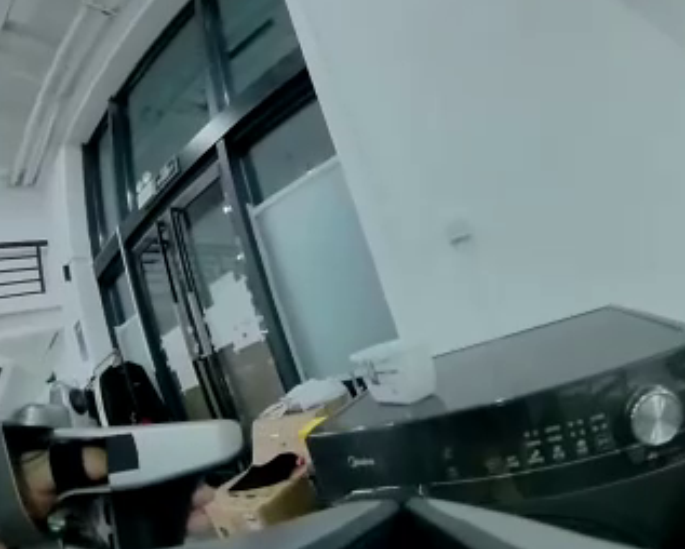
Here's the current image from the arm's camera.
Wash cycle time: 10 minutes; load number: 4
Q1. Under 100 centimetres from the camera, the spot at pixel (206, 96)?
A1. no

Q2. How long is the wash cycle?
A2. The wash cycle is 10 minutes long.

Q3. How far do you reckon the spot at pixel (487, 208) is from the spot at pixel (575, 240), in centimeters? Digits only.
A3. 34.0

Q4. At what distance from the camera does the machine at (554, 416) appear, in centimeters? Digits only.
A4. 28.4

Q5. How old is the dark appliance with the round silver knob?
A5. I can't tell its age from the photo.

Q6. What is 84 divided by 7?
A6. It is 12

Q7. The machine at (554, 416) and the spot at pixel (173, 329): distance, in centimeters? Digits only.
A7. 306.7

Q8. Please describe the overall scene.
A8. The tilted view shows an indoor space with white walls and tall, dark-framed glass doors and windows. A dark washing machine with a silver knob is on the right, with a clear plastic container on top. Cardboard boxes with cloth are beside it, and part of a gripper-like device with a hand is visible on the left.

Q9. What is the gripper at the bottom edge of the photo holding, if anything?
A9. Nothing that can be seen

